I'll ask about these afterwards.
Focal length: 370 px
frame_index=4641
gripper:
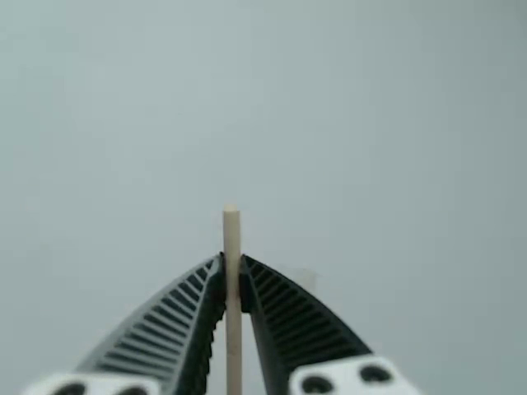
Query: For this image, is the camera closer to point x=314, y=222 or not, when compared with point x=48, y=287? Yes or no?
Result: No
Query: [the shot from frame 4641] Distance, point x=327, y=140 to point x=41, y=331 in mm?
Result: 439 mm
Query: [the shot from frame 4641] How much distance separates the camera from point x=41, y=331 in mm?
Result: 433 mm
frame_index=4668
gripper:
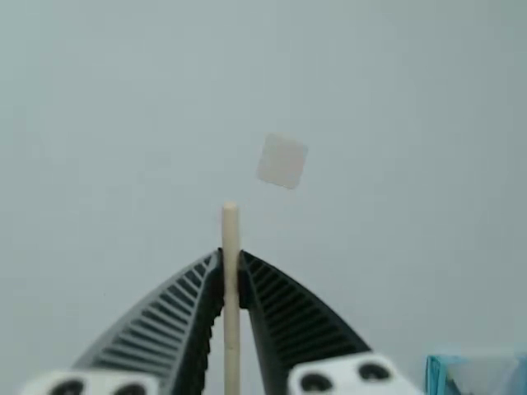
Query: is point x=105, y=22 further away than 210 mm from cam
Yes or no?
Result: Yes
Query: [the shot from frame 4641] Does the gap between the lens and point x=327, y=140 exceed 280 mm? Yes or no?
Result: Yes
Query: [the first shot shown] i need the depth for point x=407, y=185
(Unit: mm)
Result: 562 mm
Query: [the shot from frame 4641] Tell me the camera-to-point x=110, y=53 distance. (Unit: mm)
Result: 487 mm
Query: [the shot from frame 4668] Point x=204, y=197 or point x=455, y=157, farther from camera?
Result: Point x=455, y=157
